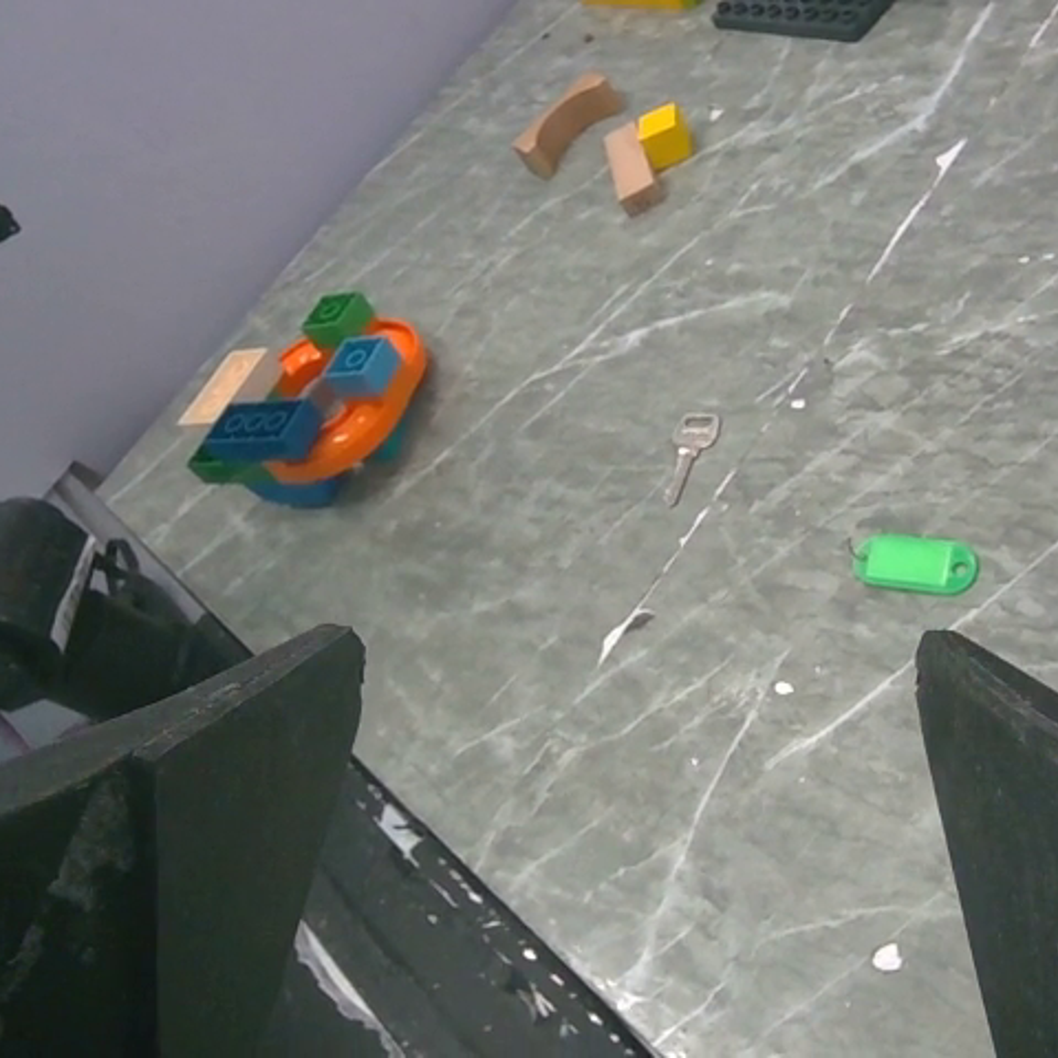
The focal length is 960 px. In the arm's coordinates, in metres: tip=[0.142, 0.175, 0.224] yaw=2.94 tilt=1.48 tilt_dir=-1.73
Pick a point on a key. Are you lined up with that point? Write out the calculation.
Key: at (691, 455)
Where the gripper would land, going straight down: (957, 920)
Gap right in the picture: about -0.092 m
Gap up in the picture: about 0.222 m
Picture right, in the arm's axes = (cos(yaw), sin(yaw)) = (cos(2.94), sin(2.94)) = (-0.980, 0.200)
Picture up, in the arm's axes = (-sin(yaw), cos(yaw)) = (-0.200, -0.980)
Move = gap right * picture right + gap up * picture up = -0.092 * (-0.980, 0.200) + 0.222 * (-0.200, -0.980) = (0.046, -0.236) m
Goal = tip + move = (0.142, 0.175) + (0.046, -0.236) = (0.188, -0.061) m
Distance to move = sqrt(0.046^2 + (-0.236)^2) = 0.240 m
Lined up (within 0.02 m)? 0.240 >= 0.02, so no
